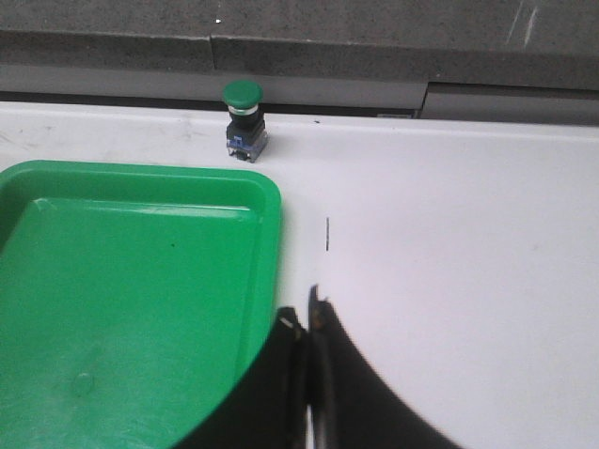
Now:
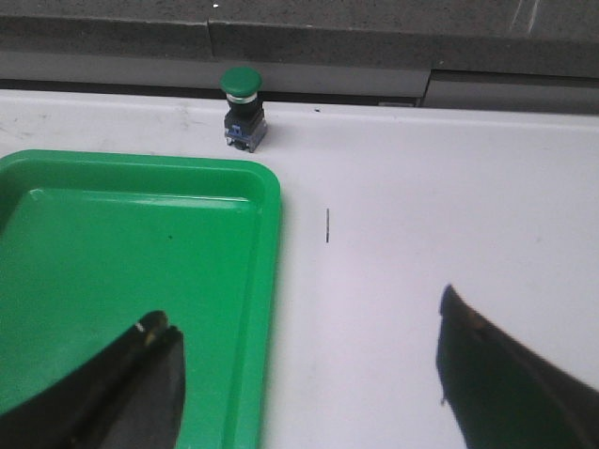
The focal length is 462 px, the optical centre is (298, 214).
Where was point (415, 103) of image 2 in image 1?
[412, 115]
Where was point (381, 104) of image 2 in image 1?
[379, 116]
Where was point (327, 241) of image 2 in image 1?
[327, 250]
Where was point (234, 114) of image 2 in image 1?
[236, 125]
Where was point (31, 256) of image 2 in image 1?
[35, 265]
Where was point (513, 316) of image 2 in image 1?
[511, 323]
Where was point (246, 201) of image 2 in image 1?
[247, 210]
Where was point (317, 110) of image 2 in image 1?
[317, 121]
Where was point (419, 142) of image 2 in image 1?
[417, 153]
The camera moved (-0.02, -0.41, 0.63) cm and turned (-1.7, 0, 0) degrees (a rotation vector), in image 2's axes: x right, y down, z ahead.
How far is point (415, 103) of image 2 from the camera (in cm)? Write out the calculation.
Same point in image 1: (412, 115)
Lens distortion: small
Without the rotation = (412, 115) rotated by (1.7, 0, 0) degrees = (413, 101)
Disparity in x = 413 − 415 = -2 px, too small to triangulate
Depth ≈ 52.3 cm
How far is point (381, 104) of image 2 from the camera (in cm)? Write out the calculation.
Same point in image 1: (379, 116)
Lens distortion: small
Without the rotation = (379, 116) rotated by (1.7, 0, 0) degrees = (380, 102)
Disparity in y = 102 − 104 = -2 px, too small to triangulate
Depth ≈ 52.0 cm
